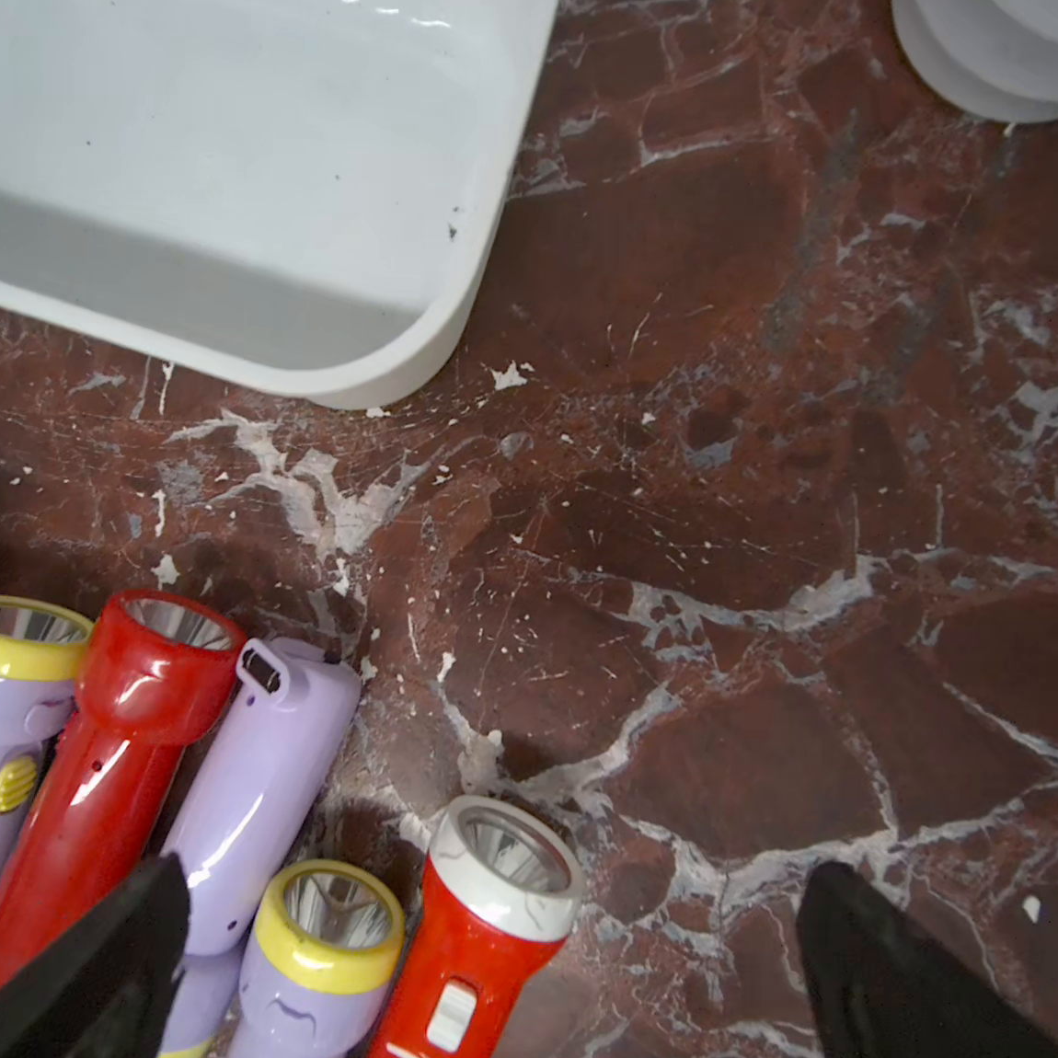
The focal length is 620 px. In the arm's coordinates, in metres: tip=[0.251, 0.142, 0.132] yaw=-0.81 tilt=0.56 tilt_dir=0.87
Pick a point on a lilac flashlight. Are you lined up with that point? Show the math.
Lilac flashlight: at (8, 646)
Going straight down, the gripper lands at: (515, 720)
Gap right in the picture ≈ -0.153 m
Gap up in the picture ≈ 0.025 m
Picture right, in the arm's axes = (cos(yaw), sin(yaw)) = (cos(-0.81), sin(-0.81)) = (0.689, -0.724)
Picture up, in the arm's axes = (-sin(yaw), cos(yaw)) = (0.724, 0.689)
Move = gap right · picture right + gap up · picture up = -0.153 · (0.689, -0.724) + 0.025 · (0.724, 0.689) = (-0.087, 0.128) m
Goal = tip + move = (0.251, 0.142) + (-0.087, 0.128) = (0.164, 0.270) m
Distance to move = √((-0.087)² + 0.128²) = 0.155 m
Lined up (within 0.02 m)? 0.155 ≥ 0.02, so no
